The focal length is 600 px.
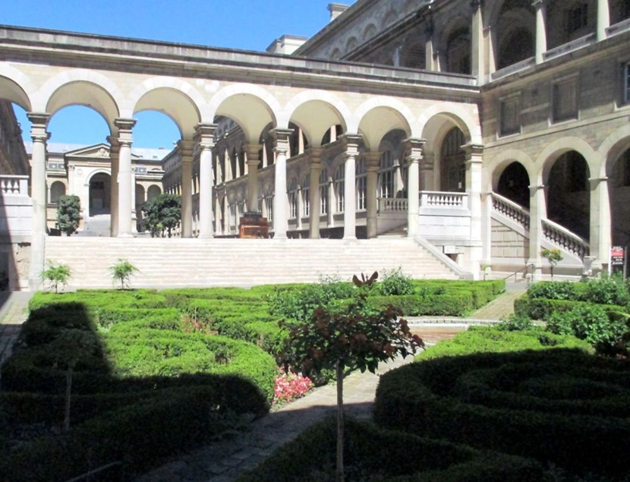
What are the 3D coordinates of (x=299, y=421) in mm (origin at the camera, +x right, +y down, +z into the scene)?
(-173, 2020, 6766)

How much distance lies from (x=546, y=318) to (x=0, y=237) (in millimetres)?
18577

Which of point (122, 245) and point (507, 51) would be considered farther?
point (507, 51)

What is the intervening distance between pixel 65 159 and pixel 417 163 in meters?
62.2

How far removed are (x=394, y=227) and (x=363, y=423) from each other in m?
29.3

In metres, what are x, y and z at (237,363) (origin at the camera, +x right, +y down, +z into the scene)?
(-0.98, 1.55, 7.64)

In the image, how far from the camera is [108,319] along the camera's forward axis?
1238cm

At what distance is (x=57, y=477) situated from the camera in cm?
456

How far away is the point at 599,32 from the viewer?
79.6 feet

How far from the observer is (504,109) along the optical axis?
29984mm

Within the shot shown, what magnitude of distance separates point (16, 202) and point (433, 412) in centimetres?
2070

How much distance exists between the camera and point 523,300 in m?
15.2

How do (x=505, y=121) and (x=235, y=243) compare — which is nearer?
(x=235, y=243)

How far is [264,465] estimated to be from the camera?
4.56 meters

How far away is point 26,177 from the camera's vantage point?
2241 cm

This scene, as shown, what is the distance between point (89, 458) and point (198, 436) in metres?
1.41

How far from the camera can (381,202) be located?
35406 mm

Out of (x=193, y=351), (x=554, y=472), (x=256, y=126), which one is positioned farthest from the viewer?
(x=256, y=126)

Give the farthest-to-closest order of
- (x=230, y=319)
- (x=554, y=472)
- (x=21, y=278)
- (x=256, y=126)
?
1. (x=256, y=126)
2. (x=21, y=278)
3. (x=230, y=319)
4. (x=554, y=472)

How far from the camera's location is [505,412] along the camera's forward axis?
5.36 m

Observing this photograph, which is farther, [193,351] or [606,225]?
[606,225]

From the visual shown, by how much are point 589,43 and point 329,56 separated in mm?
25415

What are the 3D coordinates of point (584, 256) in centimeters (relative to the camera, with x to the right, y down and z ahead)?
(1108, 62, 2477)
